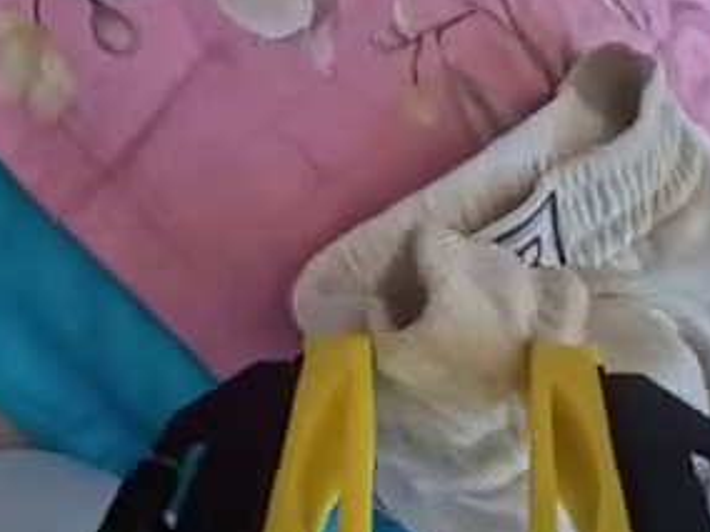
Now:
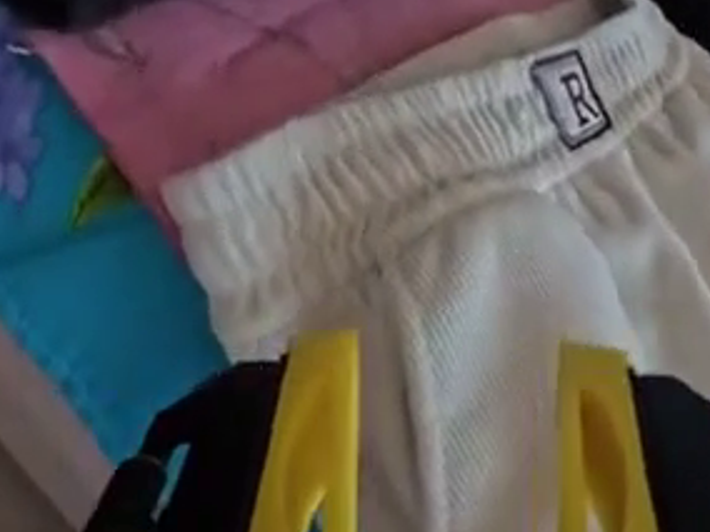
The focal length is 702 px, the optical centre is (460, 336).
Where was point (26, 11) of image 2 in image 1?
out of view
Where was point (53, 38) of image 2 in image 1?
out of view
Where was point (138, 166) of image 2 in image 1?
out of view
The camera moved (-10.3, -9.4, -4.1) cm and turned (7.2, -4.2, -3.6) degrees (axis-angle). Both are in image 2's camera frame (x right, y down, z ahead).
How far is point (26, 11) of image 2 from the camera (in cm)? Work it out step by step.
Match in image 1: out of view, so can't triangulate
Depth: about 21.7 cm
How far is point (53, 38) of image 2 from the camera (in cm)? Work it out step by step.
Match in image 1: out of view, so can't triangulate
Depth: about 22.2 cm
